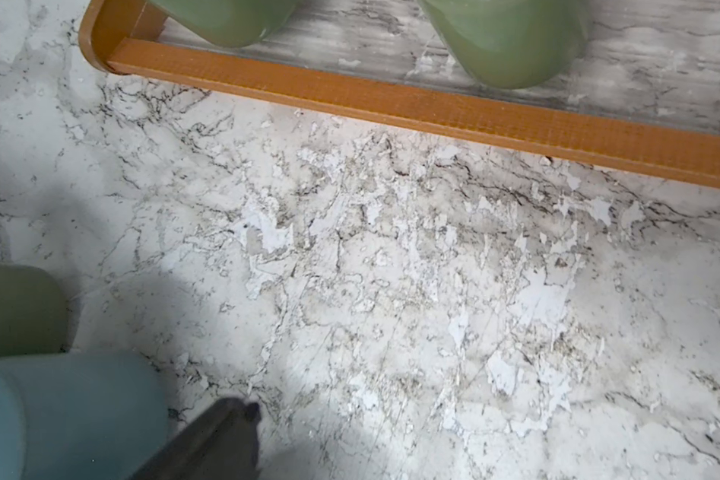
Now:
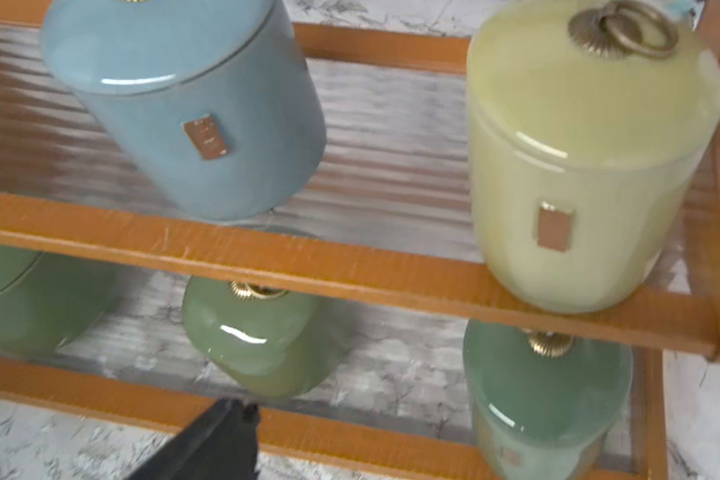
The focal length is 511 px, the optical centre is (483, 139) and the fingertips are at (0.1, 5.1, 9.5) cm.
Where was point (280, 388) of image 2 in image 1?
[511, 75]
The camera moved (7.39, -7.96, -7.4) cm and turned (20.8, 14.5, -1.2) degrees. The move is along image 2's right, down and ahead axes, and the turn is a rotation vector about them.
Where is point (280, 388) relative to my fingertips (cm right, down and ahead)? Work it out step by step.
Same point in image 1: (511, 75)
Lens distortion: small, but non-square pixels can throw off triangulation
Estimated depth ≈ 29.2 cm
Right of the camera ≈ -11.6 cm
Down from the camera ≈ 13.3 cm
From the fingertips = (right, down, depth) - fingertips = (-11.6, 13.3, 29.2) - (0.1, 5.1, 9.5) = (-11.7, 8.2, 19.7) cm
If I closed now, would that point be between the fingertips? no
